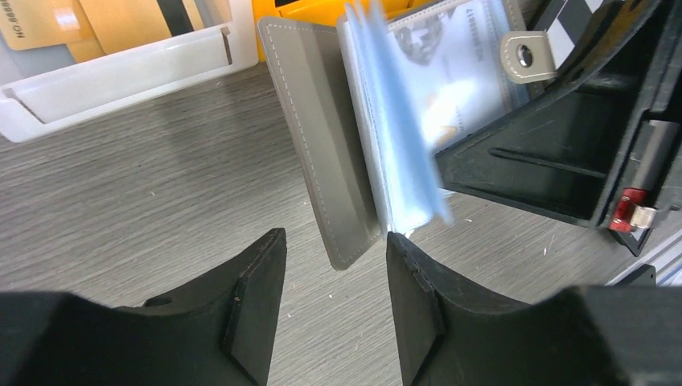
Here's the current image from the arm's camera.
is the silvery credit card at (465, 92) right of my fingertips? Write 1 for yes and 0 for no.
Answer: 1
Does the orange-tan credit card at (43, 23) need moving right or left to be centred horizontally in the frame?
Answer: right
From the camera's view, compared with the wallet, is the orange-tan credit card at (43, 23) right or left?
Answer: left
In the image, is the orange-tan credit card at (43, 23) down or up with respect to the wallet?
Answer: up
